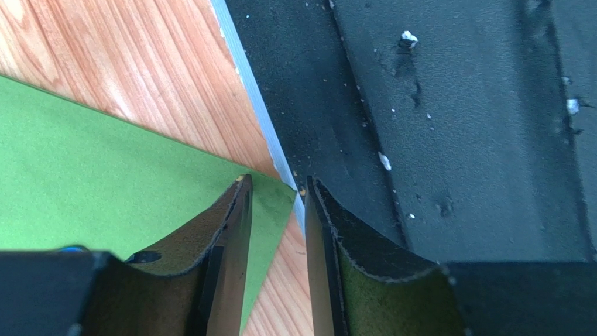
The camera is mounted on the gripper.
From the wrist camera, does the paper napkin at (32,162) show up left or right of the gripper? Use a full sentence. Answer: From the hand's current position, the paper napkin at (32,162) is to the left.
